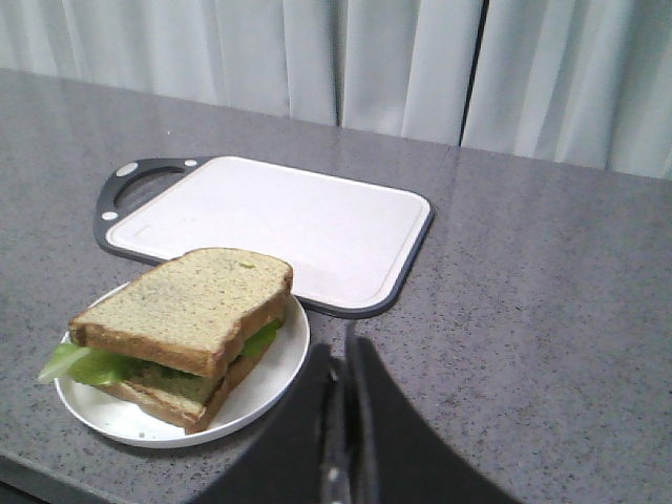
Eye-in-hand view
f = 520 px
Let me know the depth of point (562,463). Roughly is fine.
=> 13 in
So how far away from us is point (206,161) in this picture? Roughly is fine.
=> 27 in
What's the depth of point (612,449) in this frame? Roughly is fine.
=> 14 in
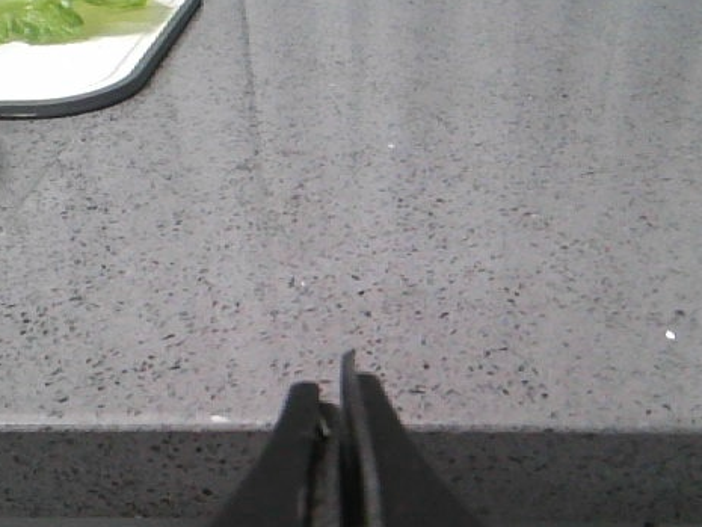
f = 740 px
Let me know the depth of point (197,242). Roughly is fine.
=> 11 in
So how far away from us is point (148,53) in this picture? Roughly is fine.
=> 16 in
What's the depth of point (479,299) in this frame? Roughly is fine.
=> 9 in
